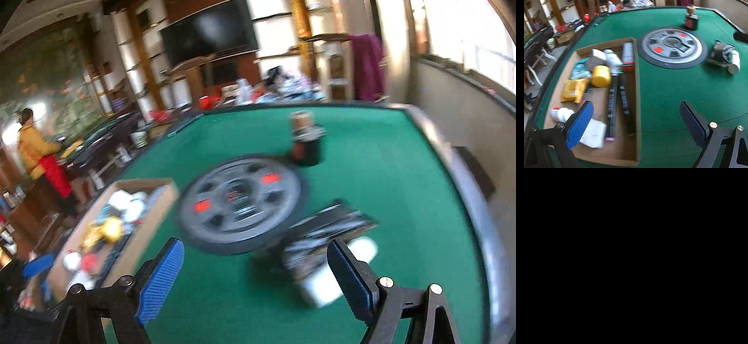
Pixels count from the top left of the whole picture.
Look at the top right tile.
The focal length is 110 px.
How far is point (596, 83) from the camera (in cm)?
22.9
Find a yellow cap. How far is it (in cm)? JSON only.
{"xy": [601, 76], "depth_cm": 21.9}
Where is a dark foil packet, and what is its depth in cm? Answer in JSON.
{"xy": [720, 53], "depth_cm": 21.6}
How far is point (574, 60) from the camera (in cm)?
30.9
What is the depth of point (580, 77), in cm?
25.0
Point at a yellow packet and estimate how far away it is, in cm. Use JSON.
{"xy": [573, 90], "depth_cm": 21.3}
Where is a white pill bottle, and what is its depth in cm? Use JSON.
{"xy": [560, 113], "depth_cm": 17.0}
